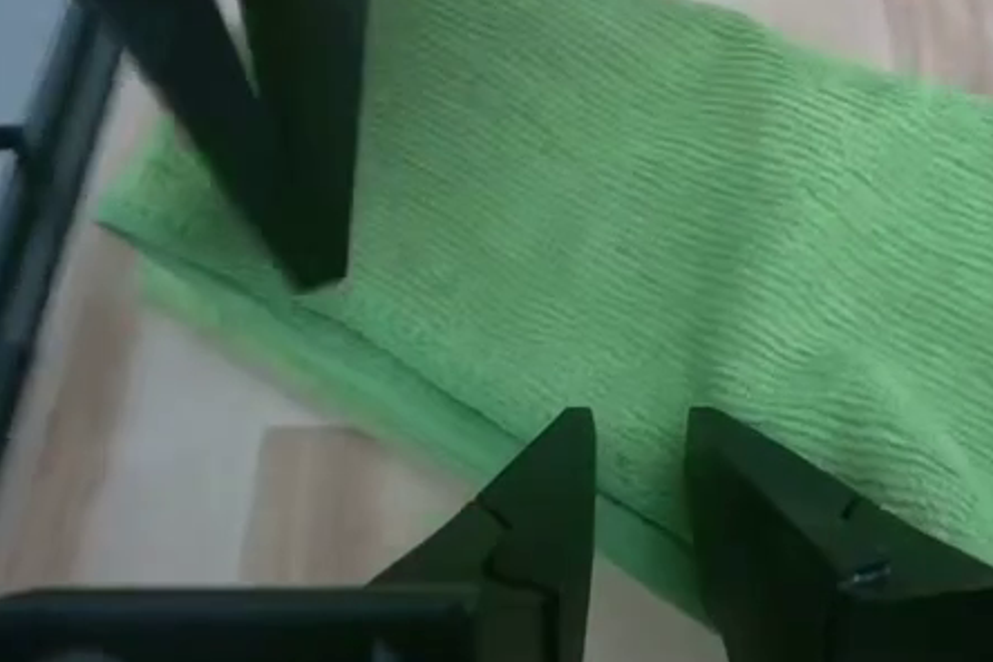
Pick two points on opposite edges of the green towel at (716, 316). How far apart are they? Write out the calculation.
Actual size ≈ 10.4 cm
Opposite edges: (630, 568), (808, 52)
Size in pixels = √((808 - 630)² + (568 - 52)²) = 546 px
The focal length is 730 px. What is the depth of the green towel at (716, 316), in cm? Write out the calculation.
Distance = focal length · actual size / size in pixels = 730 · 10.4 / 546 = 13.9 cm
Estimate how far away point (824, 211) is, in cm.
13.0
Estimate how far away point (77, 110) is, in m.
0.176
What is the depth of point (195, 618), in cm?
3.4
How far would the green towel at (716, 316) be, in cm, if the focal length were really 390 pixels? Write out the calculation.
Distance = focal length · actual size / size in pixels = 390 · 10.4 / 546 = 7.4 cm
